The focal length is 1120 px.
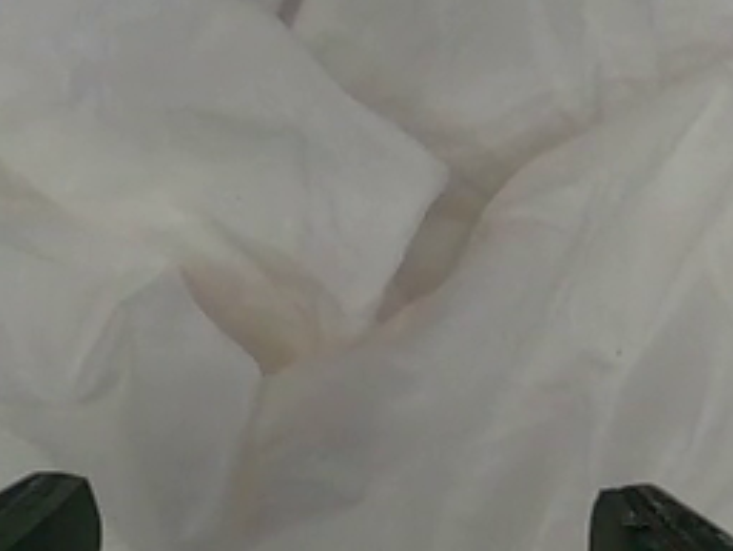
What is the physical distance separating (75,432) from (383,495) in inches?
3.14

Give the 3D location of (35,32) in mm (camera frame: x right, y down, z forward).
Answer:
(-70, -51, 241)

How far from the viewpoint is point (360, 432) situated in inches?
9.15

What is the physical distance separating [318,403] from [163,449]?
0.033m

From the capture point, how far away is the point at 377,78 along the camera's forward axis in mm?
253

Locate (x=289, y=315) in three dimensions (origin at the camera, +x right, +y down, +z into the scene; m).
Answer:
(-0.017, 0.009, 0.256)

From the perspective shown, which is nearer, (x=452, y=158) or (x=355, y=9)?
(x=355, y=9)

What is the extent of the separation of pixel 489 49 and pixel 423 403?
86 millimetres

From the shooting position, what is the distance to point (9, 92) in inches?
9.69

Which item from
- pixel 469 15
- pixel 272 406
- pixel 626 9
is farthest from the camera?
pixel 626 9

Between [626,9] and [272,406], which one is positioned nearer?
[272,406]

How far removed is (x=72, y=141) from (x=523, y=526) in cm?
14.3

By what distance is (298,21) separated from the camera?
0.242 meters

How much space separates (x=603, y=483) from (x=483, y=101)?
0.340ft

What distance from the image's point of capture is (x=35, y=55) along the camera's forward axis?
0.242 metres

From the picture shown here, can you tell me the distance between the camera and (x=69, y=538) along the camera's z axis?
13.9 cm

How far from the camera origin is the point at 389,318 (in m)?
0.249

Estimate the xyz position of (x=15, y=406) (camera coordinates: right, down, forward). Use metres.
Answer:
(-0.082, 0.031, 0.259)

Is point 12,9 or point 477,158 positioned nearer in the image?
point 12,9

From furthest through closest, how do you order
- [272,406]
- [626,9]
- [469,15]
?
[626,9], [469,15], [272,406]

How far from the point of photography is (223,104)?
9.24 inches

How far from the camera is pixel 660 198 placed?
0.289 meters

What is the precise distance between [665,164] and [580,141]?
0.029 meters
